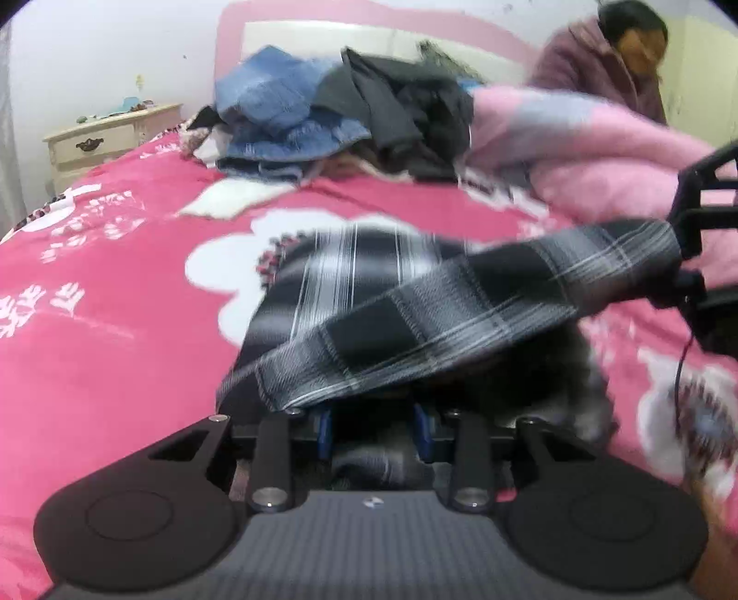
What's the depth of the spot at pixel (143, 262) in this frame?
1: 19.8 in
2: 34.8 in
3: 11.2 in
3
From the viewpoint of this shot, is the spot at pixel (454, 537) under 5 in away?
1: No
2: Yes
2
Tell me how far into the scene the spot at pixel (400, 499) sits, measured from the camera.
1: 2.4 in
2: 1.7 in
1
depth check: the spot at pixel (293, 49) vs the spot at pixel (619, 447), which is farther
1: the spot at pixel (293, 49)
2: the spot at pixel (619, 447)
1
